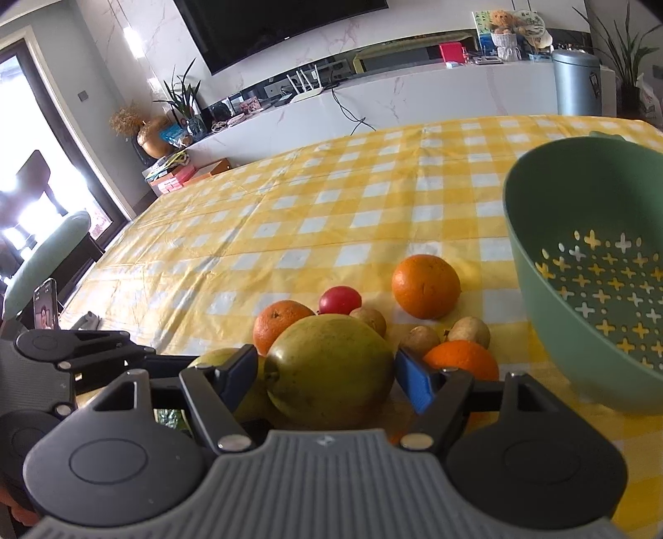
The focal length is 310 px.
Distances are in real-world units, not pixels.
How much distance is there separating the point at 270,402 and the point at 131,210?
2.95 metres

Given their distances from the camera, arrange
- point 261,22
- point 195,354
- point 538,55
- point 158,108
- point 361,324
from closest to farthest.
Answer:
point 361,324 → point 195,354 → point 538,55 → point 261,22 → point 158,108

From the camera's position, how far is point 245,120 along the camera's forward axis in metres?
1.74

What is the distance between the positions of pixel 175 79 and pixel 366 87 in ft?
4.87

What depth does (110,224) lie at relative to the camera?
2.32 metres

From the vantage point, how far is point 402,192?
0.32 m

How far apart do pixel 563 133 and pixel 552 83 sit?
1.33 meters

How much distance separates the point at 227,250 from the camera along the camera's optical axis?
0.37m

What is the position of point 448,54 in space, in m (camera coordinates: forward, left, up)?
(1.241, -0.652, 1.201)

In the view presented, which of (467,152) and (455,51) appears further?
(455,51)

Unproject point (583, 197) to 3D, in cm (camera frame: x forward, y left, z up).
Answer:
(17.0, -19.5, 6.2)

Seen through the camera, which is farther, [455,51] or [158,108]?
[158,108]

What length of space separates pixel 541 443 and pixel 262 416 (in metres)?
0.12

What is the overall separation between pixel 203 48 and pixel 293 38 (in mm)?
617

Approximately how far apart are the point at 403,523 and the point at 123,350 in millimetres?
182

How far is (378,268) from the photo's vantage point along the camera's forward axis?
0.831 ft

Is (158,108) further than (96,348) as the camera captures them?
Yes

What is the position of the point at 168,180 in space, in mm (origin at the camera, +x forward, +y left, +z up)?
(2045, 1199, 747)

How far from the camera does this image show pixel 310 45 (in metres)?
1.49

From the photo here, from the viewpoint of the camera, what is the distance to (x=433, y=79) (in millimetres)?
1270

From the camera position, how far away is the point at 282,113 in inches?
64.54

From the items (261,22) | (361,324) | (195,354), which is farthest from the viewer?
(261,22)

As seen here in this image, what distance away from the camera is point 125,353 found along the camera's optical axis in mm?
154
